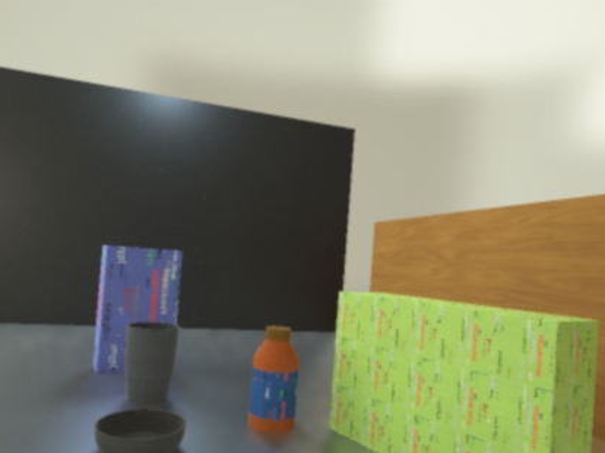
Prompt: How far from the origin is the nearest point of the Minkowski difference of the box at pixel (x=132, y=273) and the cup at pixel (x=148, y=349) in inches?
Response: About 4.2 in.

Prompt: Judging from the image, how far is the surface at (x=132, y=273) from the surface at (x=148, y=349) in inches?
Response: About 7.5 in.

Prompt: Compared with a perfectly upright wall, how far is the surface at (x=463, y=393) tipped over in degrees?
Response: About 0°.

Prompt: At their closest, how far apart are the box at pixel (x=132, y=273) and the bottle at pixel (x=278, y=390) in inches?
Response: About 9.9 in.

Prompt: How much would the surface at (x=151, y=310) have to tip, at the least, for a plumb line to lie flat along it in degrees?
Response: About 0°.

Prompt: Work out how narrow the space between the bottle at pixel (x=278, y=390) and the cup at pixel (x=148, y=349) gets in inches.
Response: About 4.6 in.

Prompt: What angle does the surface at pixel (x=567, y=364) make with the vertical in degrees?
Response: About 0°.

